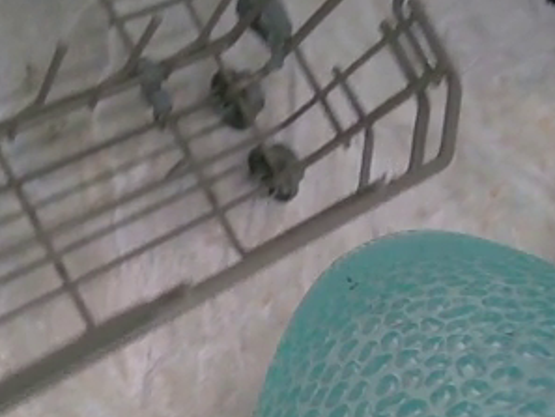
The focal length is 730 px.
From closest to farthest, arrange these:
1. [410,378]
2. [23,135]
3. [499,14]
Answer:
[410,378] < [23,135] < [499,14]

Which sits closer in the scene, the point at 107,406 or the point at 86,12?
the point at 107,406

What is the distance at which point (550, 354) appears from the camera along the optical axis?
0.084 meters

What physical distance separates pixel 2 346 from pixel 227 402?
0.121 metres

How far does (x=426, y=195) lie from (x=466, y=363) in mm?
414

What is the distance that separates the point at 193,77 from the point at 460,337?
1.204ft

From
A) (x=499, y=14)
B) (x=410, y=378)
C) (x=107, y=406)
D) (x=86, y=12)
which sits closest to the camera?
(x=410, y=378)

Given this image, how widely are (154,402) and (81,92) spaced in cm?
16.7

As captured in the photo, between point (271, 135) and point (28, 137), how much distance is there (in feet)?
0.456

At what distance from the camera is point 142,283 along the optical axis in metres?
0.388

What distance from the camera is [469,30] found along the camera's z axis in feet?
1.811

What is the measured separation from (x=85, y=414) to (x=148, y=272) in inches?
3.25

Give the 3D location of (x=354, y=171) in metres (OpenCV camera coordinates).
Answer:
(0.047, -0.022, 0.471)

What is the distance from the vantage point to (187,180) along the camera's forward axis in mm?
418

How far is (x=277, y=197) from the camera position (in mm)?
431

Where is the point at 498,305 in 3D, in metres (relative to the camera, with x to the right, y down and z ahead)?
(0.029, 0.013, 0.100)

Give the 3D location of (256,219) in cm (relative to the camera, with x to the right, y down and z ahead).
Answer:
(-1.2, 0.7, 43.0)

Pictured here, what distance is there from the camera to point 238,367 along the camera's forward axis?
0.397m

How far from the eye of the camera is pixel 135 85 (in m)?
0.411

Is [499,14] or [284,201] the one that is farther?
[499,14]

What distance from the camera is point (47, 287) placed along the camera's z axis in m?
0.365

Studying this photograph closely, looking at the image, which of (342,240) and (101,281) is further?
(342,240)

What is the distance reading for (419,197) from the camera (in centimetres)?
48.8
